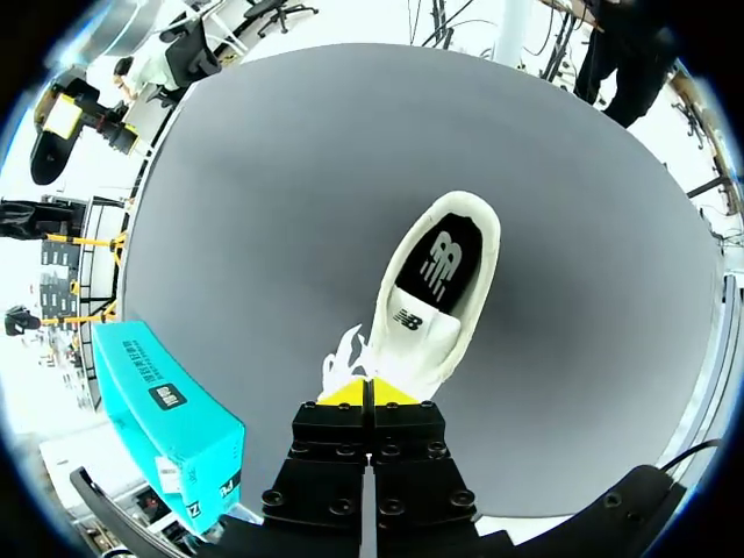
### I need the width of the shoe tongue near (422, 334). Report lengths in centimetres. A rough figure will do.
5

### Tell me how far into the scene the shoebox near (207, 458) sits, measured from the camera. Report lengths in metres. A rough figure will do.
0.22

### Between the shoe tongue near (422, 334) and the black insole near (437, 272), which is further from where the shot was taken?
black insole

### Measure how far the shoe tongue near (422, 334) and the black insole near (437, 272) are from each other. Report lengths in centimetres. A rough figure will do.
8

